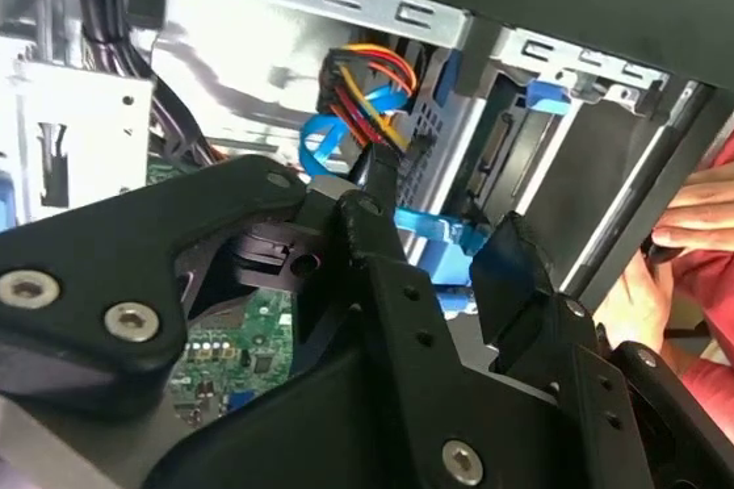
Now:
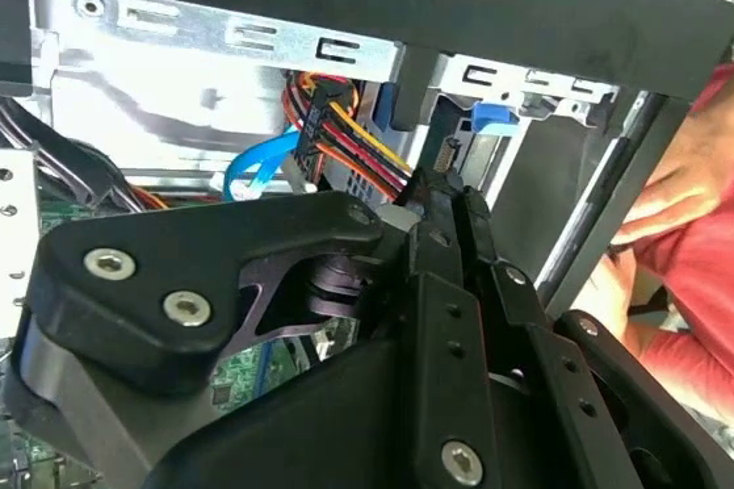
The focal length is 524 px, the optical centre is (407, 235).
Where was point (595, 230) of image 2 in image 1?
[636, 217]
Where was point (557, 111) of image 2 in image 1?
[607, 95]
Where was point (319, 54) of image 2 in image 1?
[398, 17]
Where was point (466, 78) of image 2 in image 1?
[525, 52]
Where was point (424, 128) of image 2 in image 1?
[482, 102]
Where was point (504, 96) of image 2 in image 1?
[559, 76]
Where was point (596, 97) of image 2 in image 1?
[646, 83]
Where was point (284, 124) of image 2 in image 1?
hidden
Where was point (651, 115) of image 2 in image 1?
[699, 105]
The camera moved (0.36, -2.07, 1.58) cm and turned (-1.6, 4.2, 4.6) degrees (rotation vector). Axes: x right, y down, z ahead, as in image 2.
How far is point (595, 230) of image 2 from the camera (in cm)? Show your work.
In image 1: (636, 217)
Lens distortion: small
With the camera's turn undone = (636, 217) rotated by (1.6, -4.2, -4.6) degrees = (589, 187)
Parallax in y = 187 − 230 = -43 px
Pixels from centre = 187 − 235 = -48 px
Depth = (focal length × move down − pixels from centre × move ahead) / parallax = (524 × (-2.07) − (-48) × 1.58) / (-43) = (-1084.68 − (-75.84)) / (-43) = -1008.84 / (-43) = 23.5 cm
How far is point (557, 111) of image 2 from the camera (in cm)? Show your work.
In image 1: (607, 95)
Lens distortion: small
With the camera's turn undone = (607, 95) rotated by (1.6, -4.2, -4.6) degrees = (553, 69)
Parallax in y = 69 − 111 = -42 px
Pixels from centre = 69 − 235 = -166 px
Depth = (focal length × move down − pixels from centre × move ahead) / parallax = (524 × (-2.07) − (-166) × 1.58) / (-42) = (-1084.68 − (-262.28)) / (-42) = -822.4 / (-42) = 19.6 cm
